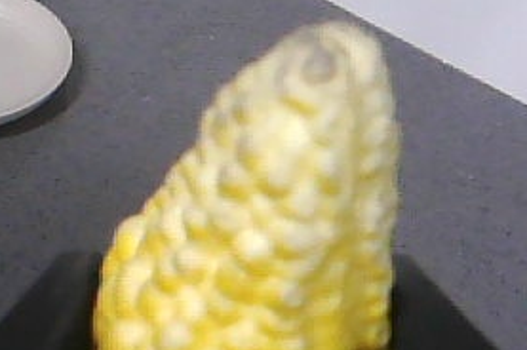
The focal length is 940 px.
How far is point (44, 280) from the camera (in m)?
0.111
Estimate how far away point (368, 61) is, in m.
0.105
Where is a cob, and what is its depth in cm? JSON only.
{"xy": [244, 307], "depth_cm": 9.5}
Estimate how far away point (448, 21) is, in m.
0.937
